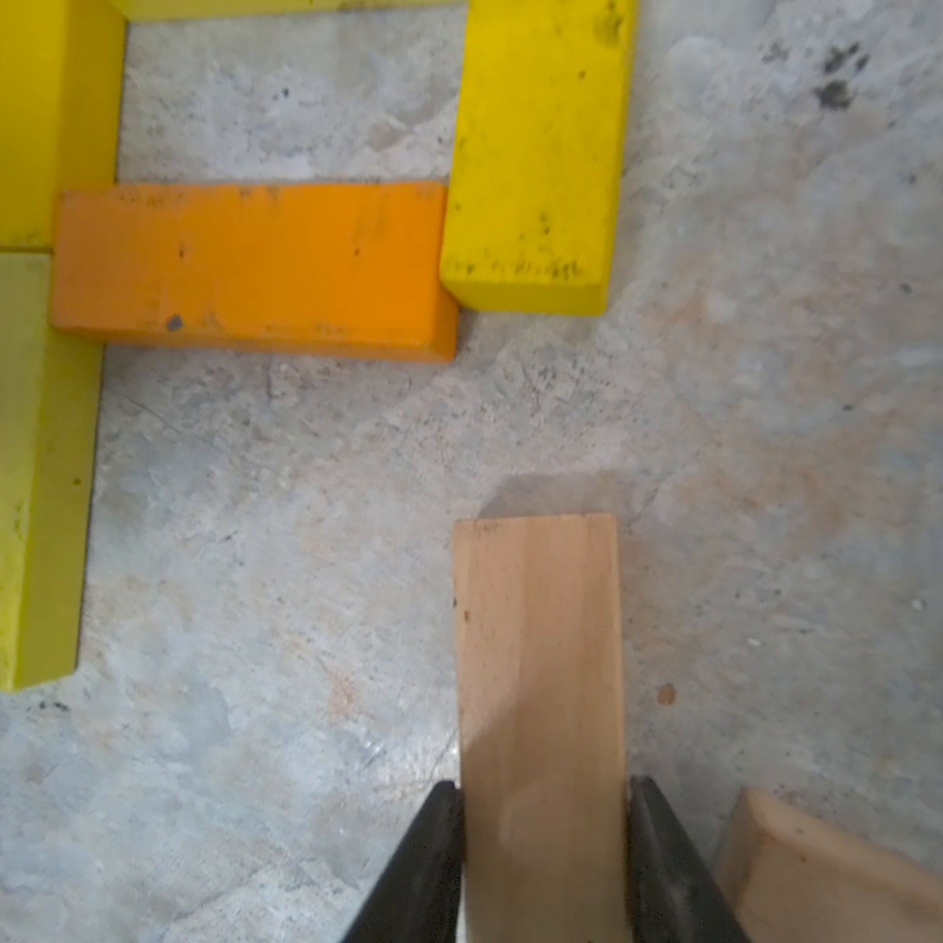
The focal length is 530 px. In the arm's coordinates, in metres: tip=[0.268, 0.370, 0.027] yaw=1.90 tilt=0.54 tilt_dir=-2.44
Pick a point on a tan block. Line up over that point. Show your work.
Tan block: pixel (539, 653)
Going straight down, the gripper lands at: (540, 801)
Error right in the picture ≈ 0.001 m
Error up in the picture ≈ 0.026 m
Picture right, in the arm's axes = (cos(yaw), sin(yaw)) = (cos(1.90), sin(1.90)) = (-0.323, 0.946)
Picture up, in the arm's axes = (-sin(yaw), cos(yaw)) = (-0.946, -0.323)
Move = error right × picture right + error up × picture up = 0.001 × (-0.323, 0.946) + 0.026 × (-0.946, -0.323) = (-0.025, -0.007) m
New position = tip + move = (0.268, 0.370) + (-0.025, -0.007) = (0.243, 0.363) m
Distance to move = √((-0.025)² + (-0.007)²) = 0.026 m
Lined up before the move (within 0.02 m)? 0.026 ≥ 0.02, so no
